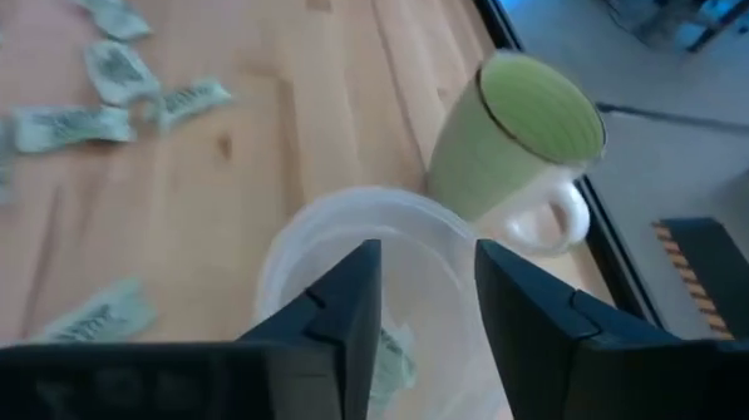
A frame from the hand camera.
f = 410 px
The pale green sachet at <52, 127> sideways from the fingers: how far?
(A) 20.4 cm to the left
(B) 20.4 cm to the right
(A)
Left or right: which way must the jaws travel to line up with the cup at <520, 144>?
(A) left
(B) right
(B)
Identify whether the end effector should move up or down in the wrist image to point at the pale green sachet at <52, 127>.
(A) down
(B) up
(B)
